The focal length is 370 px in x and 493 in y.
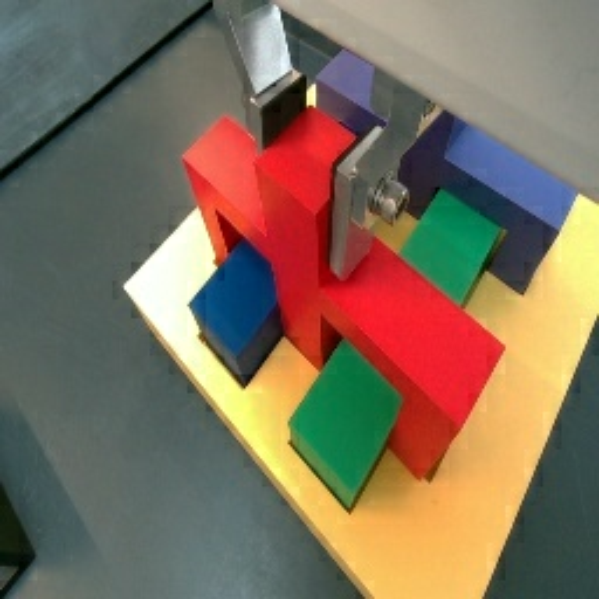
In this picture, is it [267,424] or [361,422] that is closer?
[361,422]

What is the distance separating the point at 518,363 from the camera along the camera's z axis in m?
0.196

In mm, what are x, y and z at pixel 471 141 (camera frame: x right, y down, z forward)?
(101, -67, 204)

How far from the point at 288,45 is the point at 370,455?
0.372 m

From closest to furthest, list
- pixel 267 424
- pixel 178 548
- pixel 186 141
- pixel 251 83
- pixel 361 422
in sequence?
pixel 251 83 < pixel 361 422 < pixel 267 424 < pixel 178 548 < pixel 186 141

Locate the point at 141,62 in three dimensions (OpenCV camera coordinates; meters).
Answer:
(-0.177, -0.209, 0.424)

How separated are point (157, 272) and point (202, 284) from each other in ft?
0.103

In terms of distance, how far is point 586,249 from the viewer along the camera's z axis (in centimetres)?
22.0

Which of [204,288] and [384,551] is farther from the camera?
[204,288]

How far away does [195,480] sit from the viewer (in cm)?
23.7

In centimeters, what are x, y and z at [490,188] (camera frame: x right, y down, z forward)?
(10.4, -4.4, 19.1)

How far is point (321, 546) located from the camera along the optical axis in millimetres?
216

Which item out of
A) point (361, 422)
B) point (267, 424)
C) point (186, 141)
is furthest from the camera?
point (186, 141)

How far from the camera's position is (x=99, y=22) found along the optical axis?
0.396 m

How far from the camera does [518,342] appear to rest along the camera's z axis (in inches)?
7.89

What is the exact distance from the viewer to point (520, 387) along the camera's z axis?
0.626ft

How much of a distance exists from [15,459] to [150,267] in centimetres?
14.1

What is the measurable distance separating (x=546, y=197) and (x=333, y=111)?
0.131 m

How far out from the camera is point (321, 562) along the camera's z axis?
21.3cm

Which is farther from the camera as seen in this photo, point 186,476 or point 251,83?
point 186,476

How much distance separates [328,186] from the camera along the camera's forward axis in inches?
5.04

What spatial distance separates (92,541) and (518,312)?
278 mm

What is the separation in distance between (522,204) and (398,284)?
0.092m
